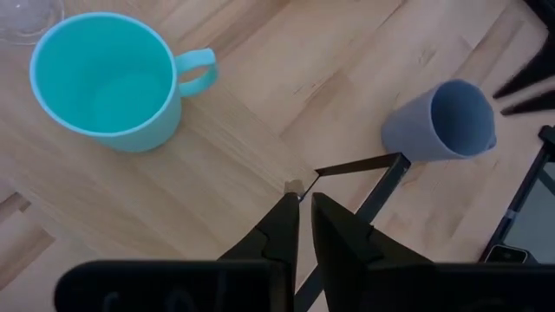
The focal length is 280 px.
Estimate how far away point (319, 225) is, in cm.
8.9
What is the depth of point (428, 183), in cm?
40.5
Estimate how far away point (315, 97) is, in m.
0.373
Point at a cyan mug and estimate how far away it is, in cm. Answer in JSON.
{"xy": [108, 82], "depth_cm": 25.1}
